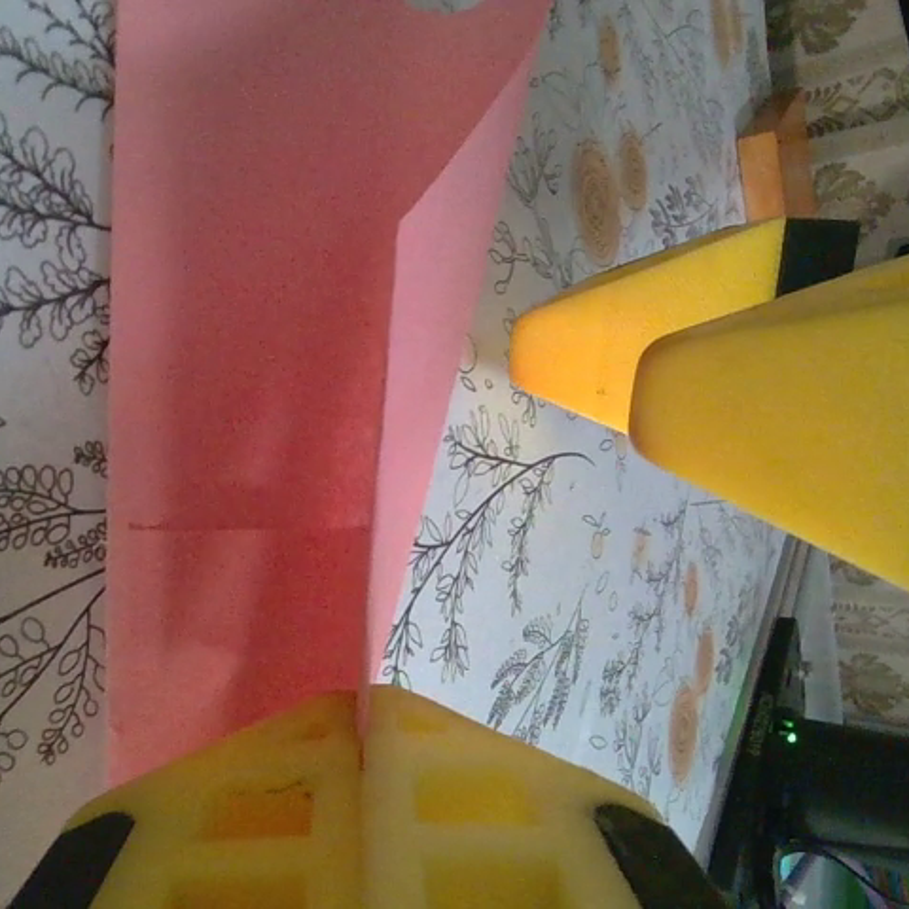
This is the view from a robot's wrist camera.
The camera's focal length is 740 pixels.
**How far should you strafe to line up with the pink paper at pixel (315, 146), in centimeters?**
left by 0.7

**What forward distance along the gripper's axis separates the fingertips from the pink paper, in centimeters? Leave out the unit.**
5.5

